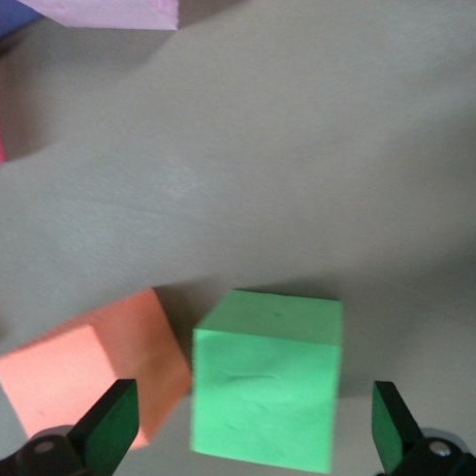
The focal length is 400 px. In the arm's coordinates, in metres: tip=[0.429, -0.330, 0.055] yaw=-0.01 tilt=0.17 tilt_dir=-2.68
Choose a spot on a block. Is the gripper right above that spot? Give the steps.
Block: at (266, 348)
Where the gripper would land: (257, 398)
Error right in the image ≈ 0.004 m
Error up in the image ≈ 0.022 m
Image right, in the arm's axes = (cos(yaw), sin(yaw)) = (cos(-0.01), sin(-0.01)) = (1.000, -0.010)
Image up, in the arm's axes = (-sin(yaw), cos(yaw)) = (0.010, 1.000)
Move = error right × image right + error up × image up = 0.004 × (1.000, -0.010) + 0.022 × (0.010, 1.000) = (0.004, 0.022) m
Target = tip + move = (0.429, -0.330) + (0.004, 0.022) = (0.433, -0.308) m
Length of the move = √(0.004² + 0.022²) = 0.022 m
Lined up (within 0.02 m)? 0.022 ≥ 0.02, so no
